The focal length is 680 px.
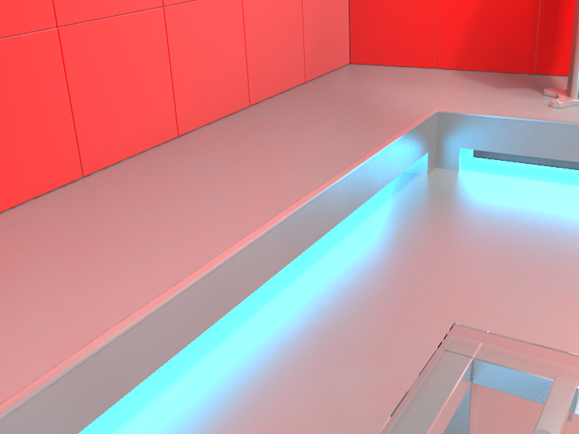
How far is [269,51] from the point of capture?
10.2ft

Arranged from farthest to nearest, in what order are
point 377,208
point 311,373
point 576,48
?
1. point 576,48
2. point 377,208
3. point 311,373

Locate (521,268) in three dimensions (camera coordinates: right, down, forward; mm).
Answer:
(698, 156, 2079)

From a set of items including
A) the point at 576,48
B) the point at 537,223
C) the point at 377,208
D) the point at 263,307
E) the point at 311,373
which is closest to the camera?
the point at 311,373

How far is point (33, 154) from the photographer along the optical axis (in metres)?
2.10

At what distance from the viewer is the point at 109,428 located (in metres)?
1.51

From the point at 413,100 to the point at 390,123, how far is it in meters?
0.37

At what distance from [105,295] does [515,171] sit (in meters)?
1.91

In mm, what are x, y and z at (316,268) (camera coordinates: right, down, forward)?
(85, 160, 2148)

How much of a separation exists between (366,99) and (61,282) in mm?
1832

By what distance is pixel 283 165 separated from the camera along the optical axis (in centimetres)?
231

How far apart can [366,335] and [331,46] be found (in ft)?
7.18

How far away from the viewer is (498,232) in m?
2.32

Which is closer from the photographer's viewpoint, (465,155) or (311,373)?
(311,373)

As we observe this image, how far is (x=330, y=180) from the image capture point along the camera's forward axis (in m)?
2.14

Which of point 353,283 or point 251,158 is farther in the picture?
point 251,158

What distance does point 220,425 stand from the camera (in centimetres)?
150

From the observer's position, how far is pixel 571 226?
7.65 ft

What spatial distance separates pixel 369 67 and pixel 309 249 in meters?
1.76

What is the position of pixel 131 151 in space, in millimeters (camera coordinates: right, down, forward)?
(-576, -237, 2466)

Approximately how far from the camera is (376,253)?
87.4 inches

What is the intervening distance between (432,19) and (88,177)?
6.74 ft

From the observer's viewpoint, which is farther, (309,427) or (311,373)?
(311,373)
